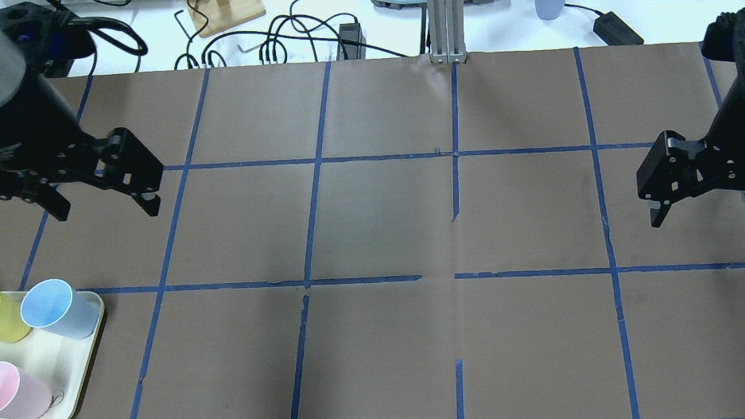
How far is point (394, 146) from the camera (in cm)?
99.5
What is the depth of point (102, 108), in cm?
108.3
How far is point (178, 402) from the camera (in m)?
0.83
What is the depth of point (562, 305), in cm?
85.5
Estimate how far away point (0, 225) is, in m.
0.98
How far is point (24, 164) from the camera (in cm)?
43.1
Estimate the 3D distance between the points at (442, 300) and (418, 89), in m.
0.43
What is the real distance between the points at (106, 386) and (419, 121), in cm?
67.4
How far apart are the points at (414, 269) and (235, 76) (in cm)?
56.3
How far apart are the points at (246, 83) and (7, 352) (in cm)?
62.0
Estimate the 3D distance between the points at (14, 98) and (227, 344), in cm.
51.4
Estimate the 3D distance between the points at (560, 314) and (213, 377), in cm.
53.1
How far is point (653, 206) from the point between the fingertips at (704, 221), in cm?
6.1
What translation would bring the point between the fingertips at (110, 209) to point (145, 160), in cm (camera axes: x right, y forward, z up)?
6.5, -5.6, 3.7
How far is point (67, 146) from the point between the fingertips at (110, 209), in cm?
10.9
